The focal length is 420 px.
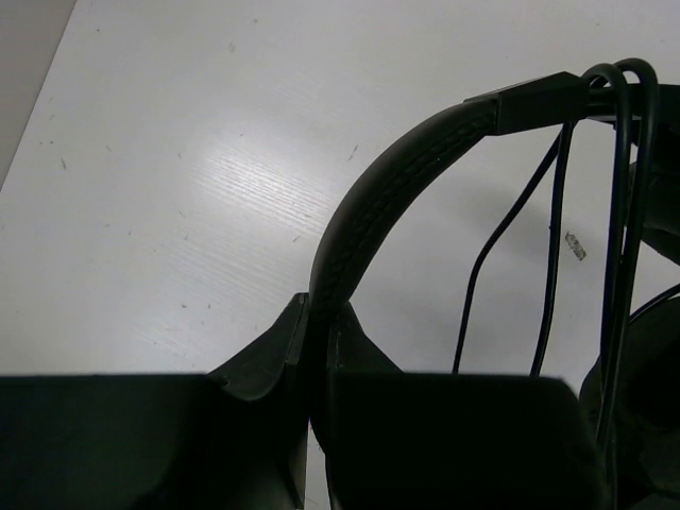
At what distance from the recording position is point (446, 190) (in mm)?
409

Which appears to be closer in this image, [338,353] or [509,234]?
[338,353]

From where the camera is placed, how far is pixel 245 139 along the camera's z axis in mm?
406

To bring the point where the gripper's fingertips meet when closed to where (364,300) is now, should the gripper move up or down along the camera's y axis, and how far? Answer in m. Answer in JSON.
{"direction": "down", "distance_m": 0.024}

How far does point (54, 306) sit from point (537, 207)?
19.45 inches

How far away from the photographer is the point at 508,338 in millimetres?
420

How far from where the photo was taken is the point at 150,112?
40.3cm

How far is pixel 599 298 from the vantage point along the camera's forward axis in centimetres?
41.6

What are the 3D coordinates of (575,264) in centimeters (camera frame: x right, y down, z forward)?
(23.5, 0.5, 41.4)

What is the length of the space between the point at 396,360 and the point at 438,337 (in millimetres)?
48

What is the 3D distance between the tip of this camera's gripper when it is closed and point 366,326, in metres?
0.277

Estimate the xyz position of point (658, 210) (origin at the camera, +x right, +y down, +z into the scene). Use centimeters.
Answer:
(9.6, -1.4, 12.4)

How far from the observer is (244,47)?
0.399m

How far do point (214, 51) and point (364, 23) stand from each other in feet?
0.484

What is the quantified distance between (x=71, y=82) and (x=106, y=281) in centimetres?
19.6

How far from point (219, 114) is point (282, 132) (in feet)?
0.208

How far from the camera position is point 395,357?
0.422 metres

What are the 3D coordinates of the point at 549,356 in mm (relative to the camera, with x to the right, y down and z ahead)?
(213, 99, 421)

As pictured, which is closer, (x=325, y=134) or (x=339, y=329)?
(x=339, y=329)

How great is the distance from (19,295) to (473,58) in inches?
20.02

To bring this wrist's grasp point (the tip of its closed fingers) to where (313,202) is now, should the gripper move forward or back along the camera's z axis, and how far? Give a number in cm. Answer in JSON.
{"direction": "forward", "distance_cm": 26.1}

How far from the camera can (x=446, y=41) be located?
39.7 centimetres

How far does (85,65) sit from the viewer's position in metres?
0.400

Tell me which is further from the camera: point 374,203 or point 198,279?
point 198,279

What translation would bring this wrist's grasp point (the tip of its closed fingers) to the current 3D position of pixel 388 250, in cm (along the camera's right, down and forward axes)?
(5.4, -2.5, 26.4)
